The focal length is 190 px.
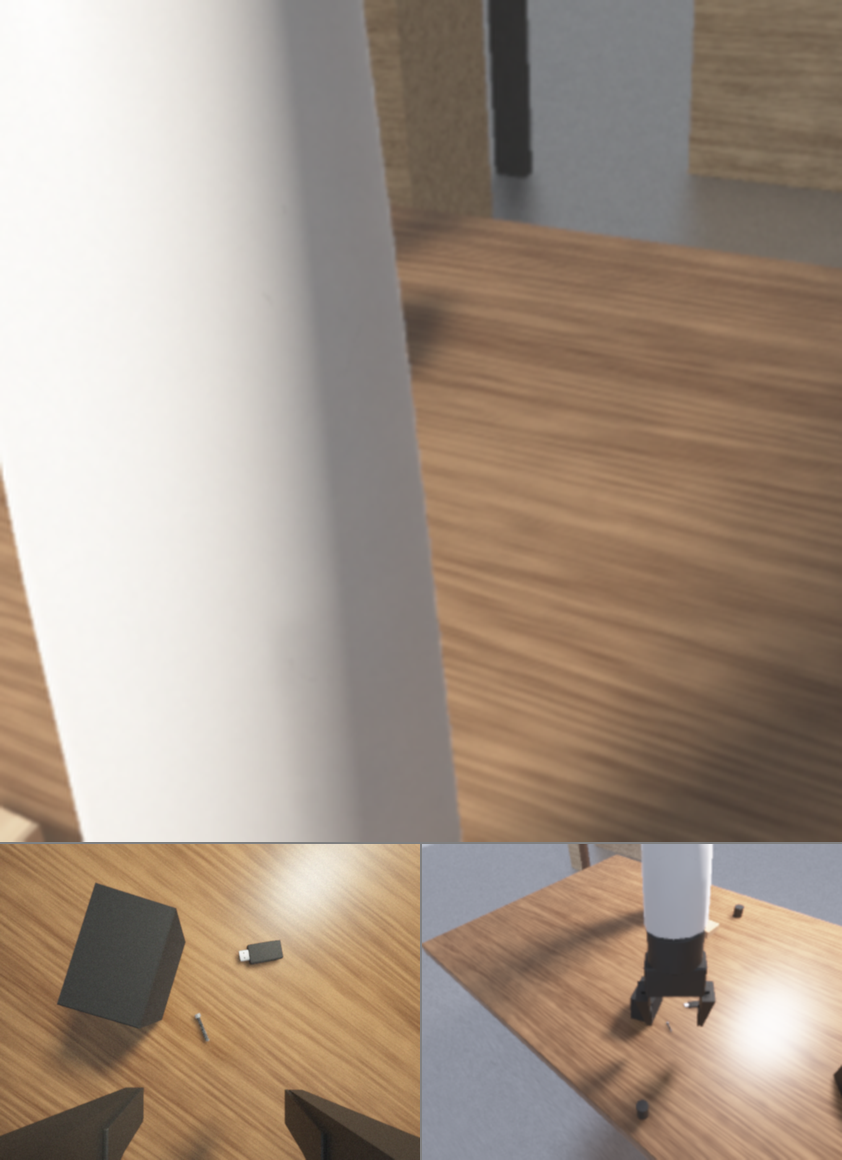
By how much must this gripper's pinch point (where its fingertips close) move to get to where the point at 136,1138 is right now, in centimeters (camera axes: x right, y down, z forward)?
(-5.7, 5.1, 5.0)

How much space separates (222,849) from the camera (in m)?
0.15

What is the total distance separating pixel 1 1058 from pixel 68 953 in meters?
0.09

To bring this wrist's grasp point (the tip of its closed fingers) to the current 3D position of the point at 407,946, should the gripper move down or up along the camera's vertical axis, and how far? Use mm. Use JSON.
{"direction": "up", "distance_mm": 94}

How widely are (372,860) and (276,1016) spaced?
0.475 ft

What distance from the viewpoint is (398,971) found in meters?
0.15

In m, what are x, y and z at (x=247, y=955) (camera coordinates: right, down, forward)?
(0.028, -0.034, 0.145)

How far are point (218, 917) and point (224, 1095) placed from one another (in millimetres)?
136

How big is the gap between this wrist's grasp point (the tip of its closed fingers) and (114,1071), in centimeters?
8.9

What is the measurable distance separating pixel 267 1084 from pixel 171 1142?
84 millimetres

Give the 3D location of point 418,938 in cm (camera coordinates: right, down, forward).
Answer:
(16.6, -5.0, 15.4)

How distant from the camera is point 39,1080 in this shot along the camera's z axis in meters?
0.14

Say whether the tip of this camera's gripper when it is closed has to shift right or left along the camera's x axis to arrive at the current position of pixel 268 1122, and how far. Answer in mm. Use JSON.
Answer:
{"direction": "right", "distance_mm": 43}

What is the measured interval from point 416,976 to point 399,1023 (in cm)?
4.0

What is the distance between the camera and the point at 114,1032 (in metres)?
0.14

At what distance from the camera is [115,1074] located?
0.14m

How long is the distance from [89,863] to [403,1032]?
0.902ft

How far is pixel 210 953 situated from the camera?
14.8 centimetres

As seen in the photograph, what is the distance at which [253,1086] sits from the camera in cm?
14.8

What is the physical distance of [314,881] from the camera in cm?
15.1

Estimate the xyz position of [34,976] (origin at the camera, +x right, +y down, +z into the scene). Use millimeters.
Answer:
(-129, -19, 143)

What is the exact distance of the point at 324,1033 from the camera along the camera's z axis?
0.15 meters
